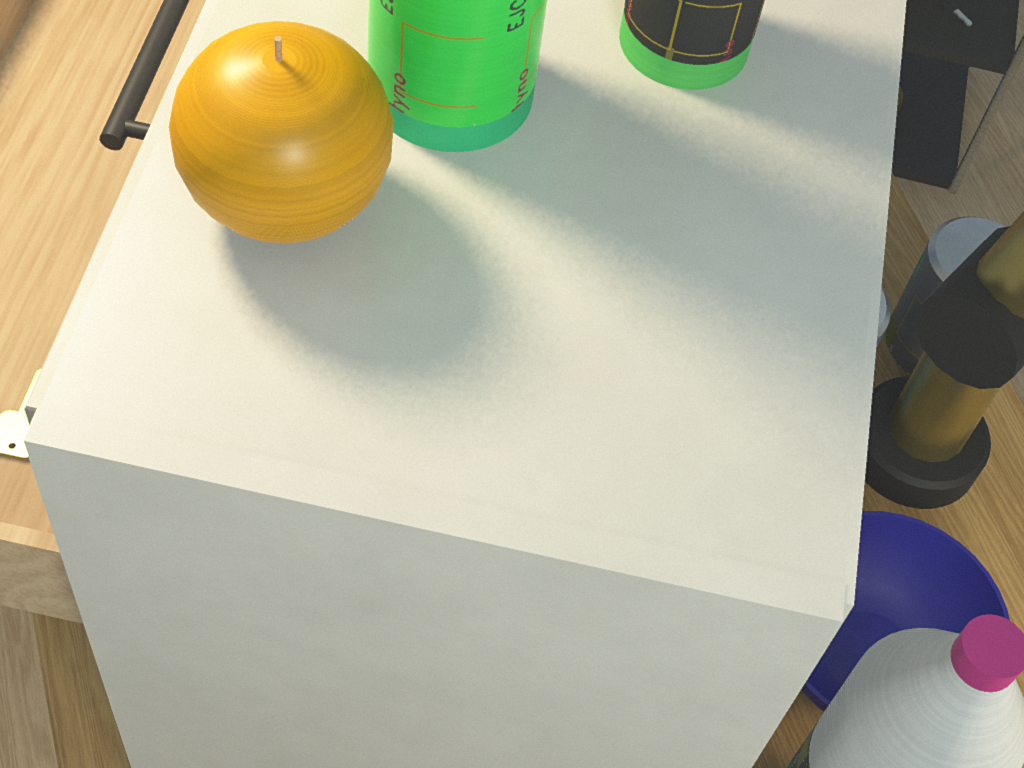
Where along the depth axis is the surface at (1018, 376), counting from the camera?
Answer:
Approximately 215.7 cm
Next: the surface at (930, 216) or the surface at (693, 562), which is closer to the camera?
Answer:
The surface at (693, 562)
How far would I have to move to get from the surface at (708, 246) to the surface at (930, 216) in a straight line?
Answer:
Approximately 176.8 cm
